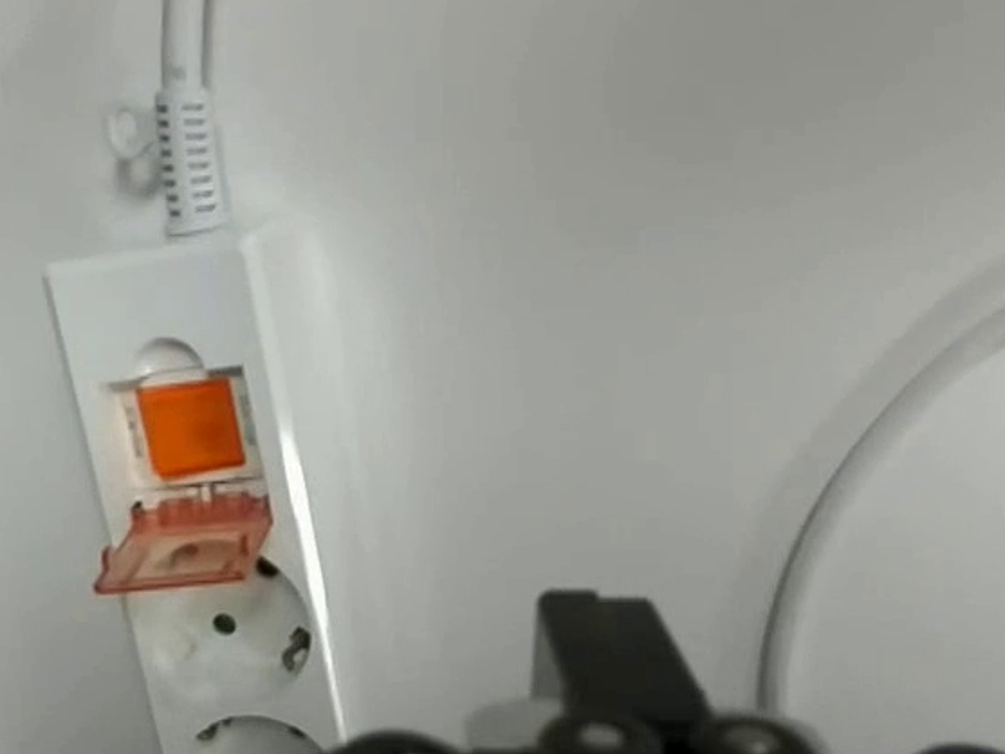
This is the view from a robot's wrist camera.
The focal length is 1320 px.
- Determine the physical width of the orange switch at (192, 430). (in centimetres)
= 2.1
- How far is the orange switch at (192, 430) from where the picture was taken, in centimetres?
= 28.1
